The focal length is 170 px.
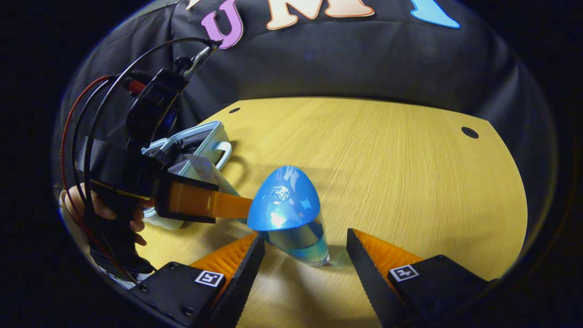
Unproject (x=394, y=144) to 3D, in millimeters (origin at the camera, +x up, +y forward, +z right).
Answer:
(48, 308, 218)

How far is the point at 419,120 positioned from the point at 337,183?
33.6 centimetres

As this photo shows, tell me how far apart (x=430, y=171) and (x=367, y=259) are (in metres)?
0.247

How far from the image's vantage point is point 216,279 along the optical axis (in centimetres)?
6.4

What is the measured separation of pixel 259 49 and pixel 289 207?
2.415 ft

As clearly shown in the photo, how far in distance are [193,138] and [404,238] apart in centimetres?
54.2

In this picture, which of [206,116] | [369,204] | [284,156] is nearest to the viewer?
[369,204]

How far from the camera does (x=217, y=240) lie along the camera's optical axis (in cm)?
23.0

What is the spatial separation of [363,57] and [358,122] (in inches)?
10.64

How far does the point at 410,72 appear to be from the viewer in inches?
13.94

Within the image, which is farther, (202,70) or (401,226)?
(202,70)

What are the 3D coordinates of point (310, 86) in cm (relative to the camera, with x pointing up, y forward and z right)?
(34.0, 58.9, 7.0)

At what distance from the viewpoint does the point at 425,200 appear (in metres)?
0.192

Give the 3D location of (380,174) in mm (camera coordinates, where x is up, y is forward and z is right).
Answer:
(-20, 260, 151)

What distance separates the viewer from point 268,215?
9.1 cm

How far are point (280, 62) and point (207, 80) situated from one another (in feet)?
1.899

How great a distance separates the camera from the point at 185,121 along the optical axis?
44.33 inches

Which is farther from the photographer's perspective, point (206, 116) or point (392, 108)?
point (206, 116)

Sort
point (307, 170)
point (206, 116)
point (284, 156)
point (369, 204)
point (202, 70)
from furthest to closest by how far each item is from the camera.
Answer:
point (206, 116), point (202, 70), point (284, 156), point (307, 170), point (369, 204)

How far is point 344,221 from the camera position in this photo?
0.697 feet

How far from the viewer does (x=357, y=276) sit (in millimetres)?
144

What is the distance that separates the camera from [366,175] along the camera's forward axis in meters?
0.266
